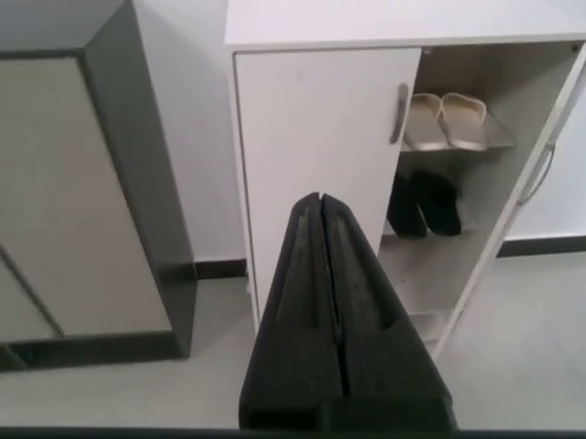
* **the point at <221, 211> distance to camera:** 106.6 cm
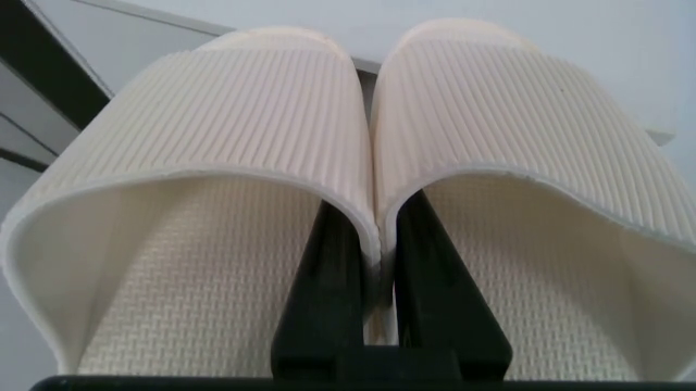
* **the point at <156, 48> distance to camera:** 35.0 cm
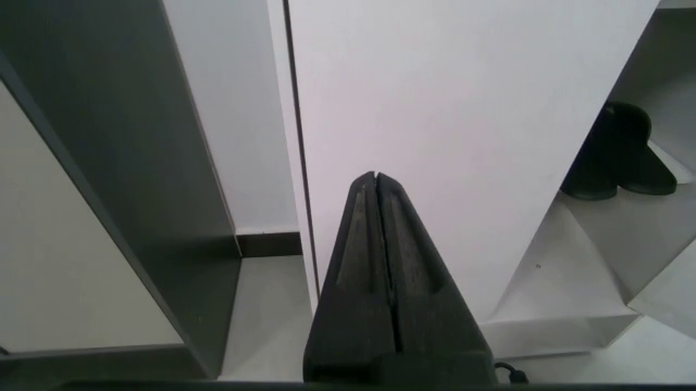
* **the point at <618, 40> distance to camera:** 25.2 cm
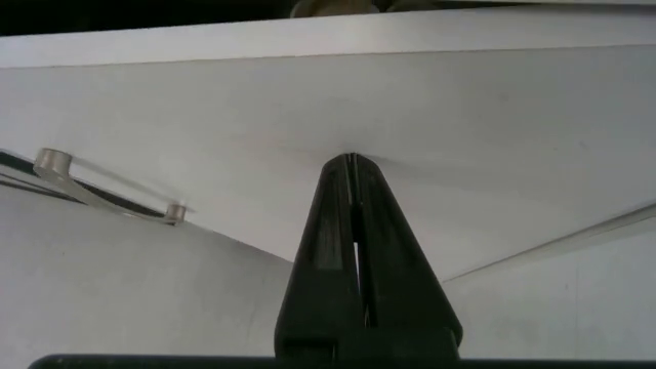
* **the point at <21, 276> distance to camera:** 108.7 cm
